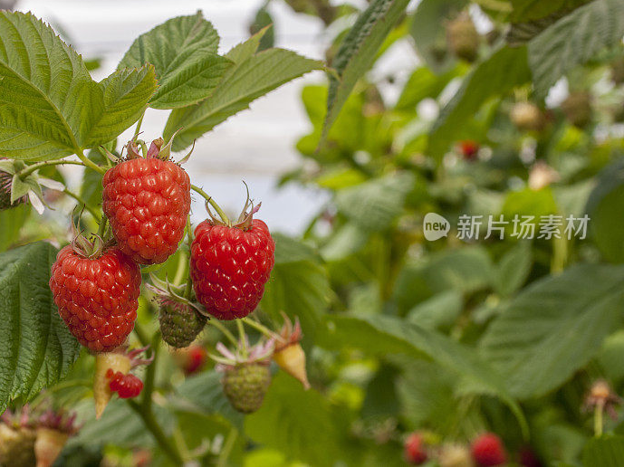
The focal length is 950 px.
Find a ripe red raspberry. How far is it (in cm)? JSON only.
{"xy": [147, 207], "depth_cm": 19.1}
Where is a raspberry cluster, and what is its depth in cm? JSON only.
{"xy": [153, 242], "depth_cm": 19.3}
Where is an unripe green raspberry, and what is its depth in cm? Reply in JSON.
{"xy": [246, 385], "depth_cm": 26.5}
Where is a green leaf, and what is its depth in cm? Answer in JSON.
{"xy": [419, 348], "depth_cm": 29.2}
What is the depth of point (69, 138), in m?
0.20
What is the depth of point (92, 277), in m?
0.20
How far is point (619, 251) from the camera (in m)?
0.38
